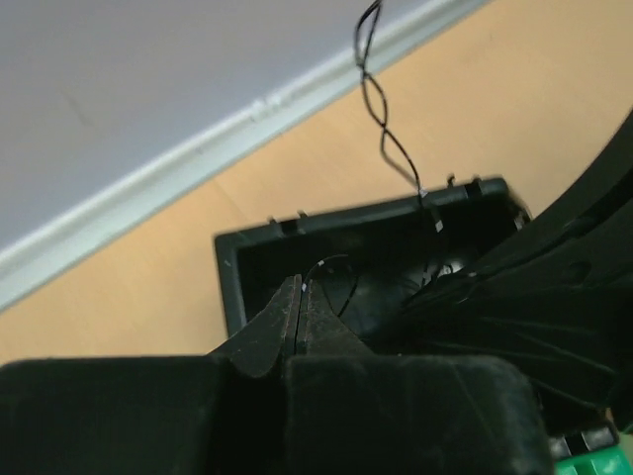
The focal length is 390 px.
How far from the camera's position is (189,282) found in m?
0.24

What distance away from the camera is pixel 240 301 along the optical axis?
0.15 m

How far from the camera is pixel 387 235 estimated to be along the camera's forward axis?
186 mm

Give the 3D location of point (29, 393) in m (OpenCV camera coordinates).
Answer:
(-0.025, 0.013, 0.033)

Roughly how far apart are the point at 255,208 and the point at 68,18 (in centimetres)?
13.4

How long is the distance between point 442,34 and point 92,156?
0.914 feet

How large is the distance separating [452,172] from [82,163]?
0.24 m

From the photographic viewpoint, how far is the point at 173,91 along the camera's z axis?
235mm

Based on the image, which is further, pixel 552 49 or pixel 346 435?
pixel 552 49

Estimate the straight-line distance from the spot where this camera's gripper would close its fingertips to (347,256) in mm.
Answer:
55

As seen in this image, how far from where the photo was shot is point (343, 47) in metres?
0.30

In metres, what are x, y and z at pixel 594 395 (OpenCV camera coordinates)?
(0.096, 0.053, 0.133)

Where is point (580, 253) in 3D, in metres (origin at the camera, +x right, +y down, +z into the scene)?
(0.079, 0.003, 0.116)

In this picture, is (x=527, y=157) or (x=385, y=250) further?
(x=527, y=157)

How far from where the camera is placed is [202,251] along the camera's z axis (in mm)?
244

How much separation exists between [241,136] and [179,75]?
2.50 inches

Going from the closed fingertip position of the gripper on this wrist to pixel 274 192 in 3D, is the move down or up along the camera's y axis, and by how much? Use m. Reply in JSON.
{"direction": "up", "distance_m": 0.050}

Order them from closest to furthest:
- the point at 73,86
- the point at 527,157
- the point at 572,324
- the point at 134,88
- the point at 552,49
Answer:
the point at 572,324, the point at 73,86, the point at 134,88, the point at 527,157, the point at 552,49

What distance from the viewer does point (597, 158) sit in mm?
123

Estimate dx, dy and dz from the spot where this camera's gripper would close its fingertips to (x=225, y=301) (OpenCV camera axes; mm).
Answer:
(-32, 7, 6)

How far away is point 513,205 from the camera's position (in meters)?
0.18

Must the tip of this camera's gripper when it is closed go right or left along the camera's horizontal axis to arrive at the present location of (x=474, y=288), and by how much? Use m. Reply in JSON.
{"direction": "right", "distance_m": 0.064}

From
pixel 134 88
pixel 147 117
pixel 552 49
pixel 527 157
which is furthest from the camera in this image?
pixel 552 49

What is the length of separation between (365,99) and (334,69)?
0.123ft

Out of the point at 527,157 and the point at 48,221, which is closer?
the point at 48,221

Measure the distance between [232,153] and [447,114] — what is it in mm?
161

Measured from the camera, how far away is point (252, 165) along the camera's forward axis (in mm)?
267
